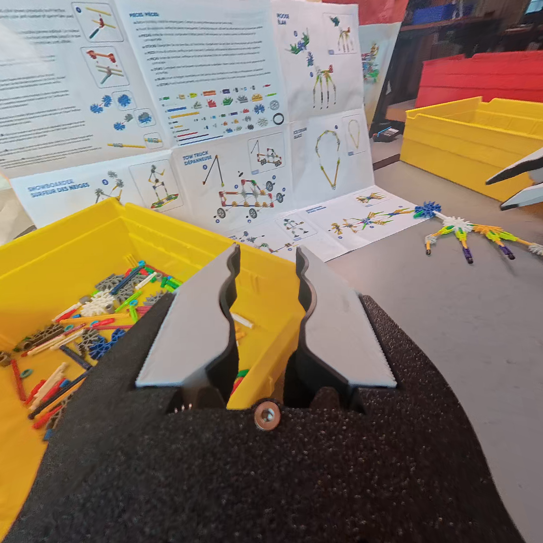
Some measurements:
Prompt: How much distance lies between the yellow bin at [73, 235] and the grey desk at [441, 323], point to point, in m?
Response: approx. 0.434 meters

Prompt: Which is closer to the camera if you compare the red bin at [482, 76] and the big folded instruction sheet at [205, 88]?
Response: the big folded instruction sheet

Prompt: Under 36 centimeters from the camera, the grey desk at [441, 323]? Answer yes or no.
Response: yes

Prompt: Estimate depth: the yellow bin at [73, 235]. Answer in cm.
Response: approx. 27.6 centimeters

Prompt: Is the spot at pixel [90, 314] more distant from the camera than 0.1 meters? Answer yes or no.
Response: yes

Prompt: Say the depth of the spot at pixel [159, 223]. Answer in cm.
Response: approx. 26.4 centimeters

